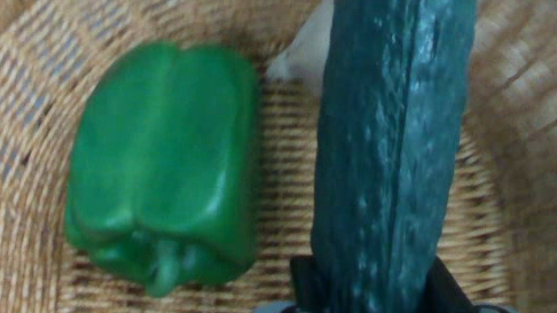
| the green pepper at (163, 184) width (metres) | 0.063 |
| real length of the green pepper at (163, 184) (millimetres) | 89 |
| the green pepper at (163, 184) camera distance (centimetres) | 22.0 |
